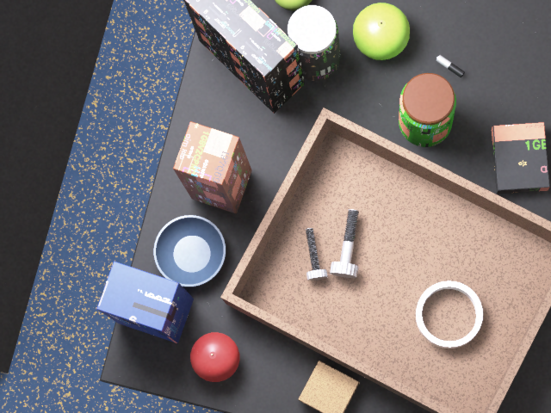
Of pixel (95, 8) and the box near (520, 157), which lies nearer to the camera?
The box near (520, 157)

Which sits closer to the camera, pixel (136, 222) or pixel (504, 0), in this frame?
Pixel (504, 0)

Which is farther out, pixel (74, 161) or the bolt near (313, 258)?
Pixel (74, 161)

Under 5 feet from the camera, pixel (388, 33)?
No

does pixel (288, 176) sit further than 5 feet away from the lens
Yes

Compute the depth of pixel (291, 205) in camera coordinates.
Roughly 7.1 feet

